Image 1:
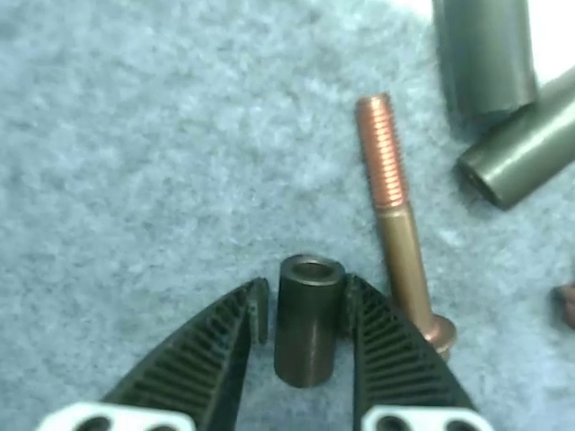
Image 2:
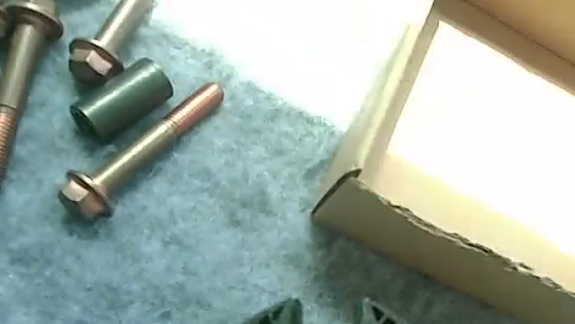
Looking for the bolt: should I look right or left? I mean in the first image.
Right.
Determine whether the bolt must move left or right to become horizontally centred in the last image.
Right.
